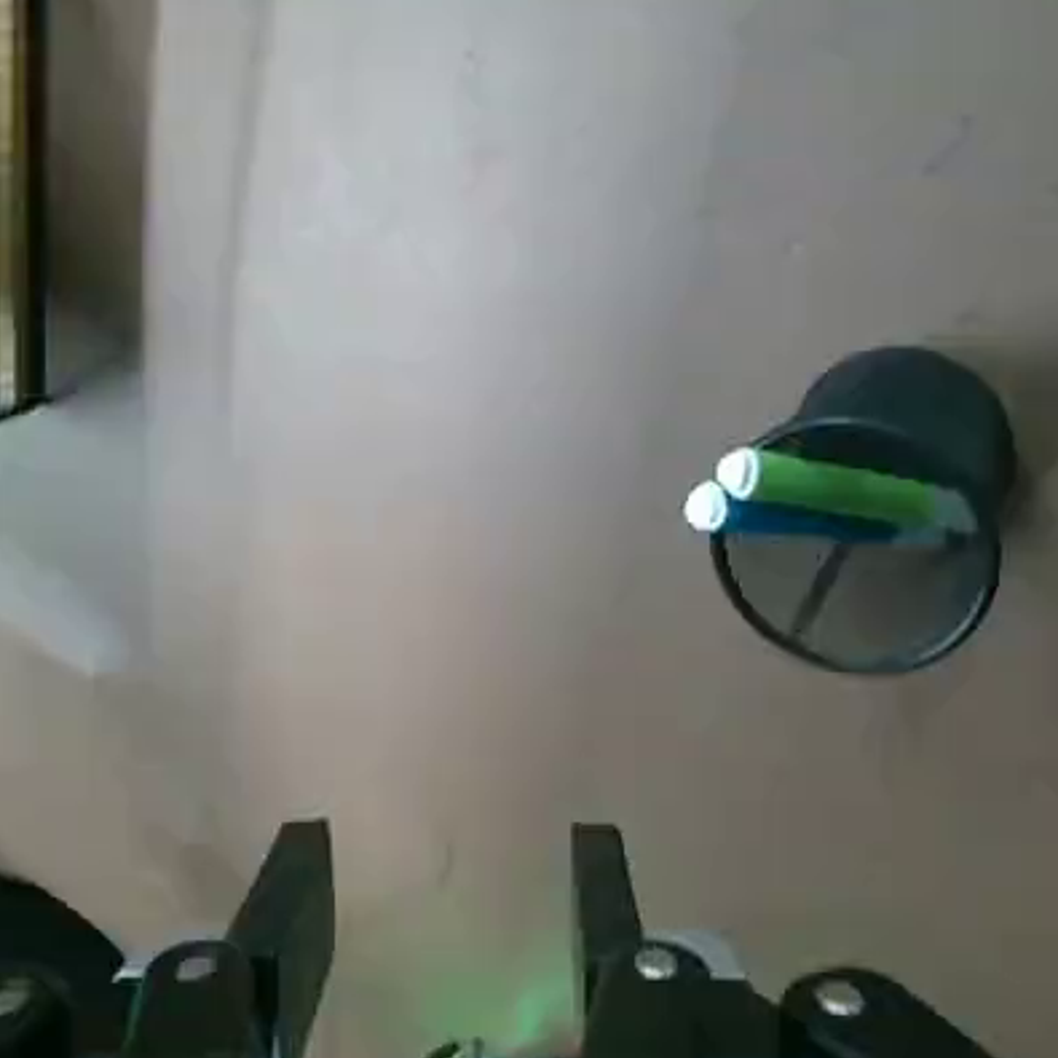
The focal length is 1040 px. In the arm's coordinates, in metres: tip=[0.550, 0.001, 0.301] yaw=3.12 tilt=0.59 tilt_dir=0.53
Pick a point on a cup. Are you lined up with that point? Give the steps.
Cup: pixel (936, 421)
Spot straight below the gripper: (830, 426)
Error right in the picture ≈ 0.029 m
Error up in the picture ≈ 0.000 m
Picture right, in the arm's axes = (cos(yaw), sin(yaw)) = (cos(3.12), sin(3.12)) = (-1.000, 0.022)
Picture up, in the arm's axes = (-sin(yaw), cos(yaw)) = (-0.022, -1.000)
Move = error right · picture right + error up · picture up = 0.029 · (-1.000, 0.022) + 0.000 · (-0.022, -1.000) = (-0.029, 0.001) m
Goal = tip + move = (0.550, 0.001) + (-0.029, 0.001) = (0.521, 0.002) m
Length of the move = √((-0.029)² + 0.001²) = 0.029 m
Lined up (within 0.02 m)? 0.029 ≥ 0.02, so no
